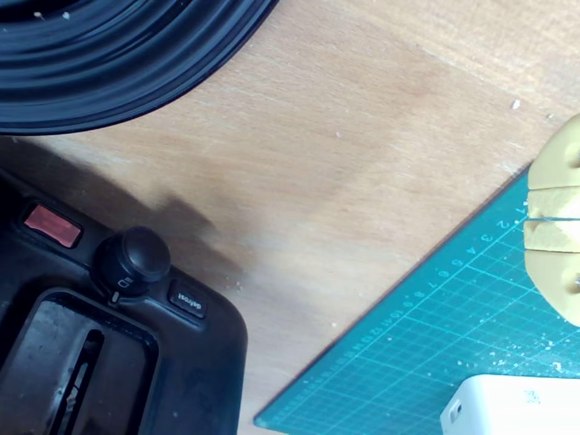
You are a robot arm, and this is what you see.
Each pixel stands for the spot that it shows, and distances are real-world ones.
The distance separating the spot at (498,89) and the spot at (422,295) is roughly 172 millimeters.
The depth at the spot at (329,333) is 402 millimeters.
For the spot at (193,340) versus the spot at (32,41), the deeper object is the spot at (193,340).
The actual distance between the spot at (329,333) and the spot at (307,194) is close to 164 millimeters.
